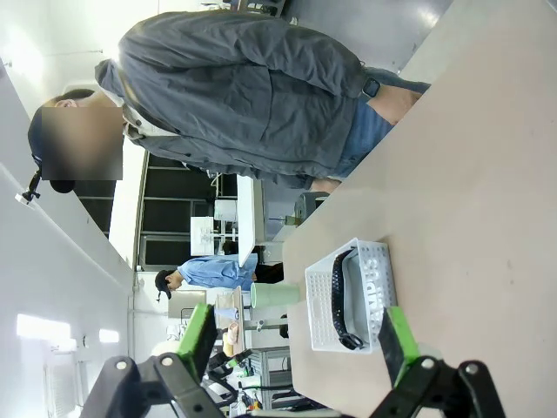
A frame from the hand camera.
Let me know the depth of pixel (211,225). (Unit: meters) Digits only. 4.51
Let me know the depth of pixel (521,268). (Unit: meters) Digits only. 0.29
Let me know the depth of pixel (173,312). (Unit: meters) Digits only. 4.71
Let me know the depth of pixel (475,169). (Unit: meters) Digits only. 0.37
